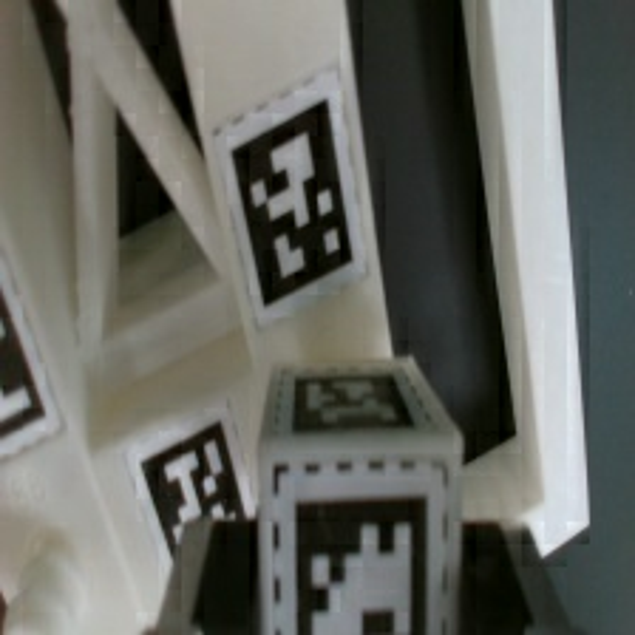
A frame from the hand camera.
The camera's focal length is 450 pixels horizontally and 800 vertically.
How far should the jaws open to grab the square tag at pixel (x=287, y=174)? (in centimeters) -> About 2.4 cm, judging by the image.
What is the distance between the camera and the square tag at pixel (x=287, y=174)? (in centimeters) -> Around 8.8 cm.
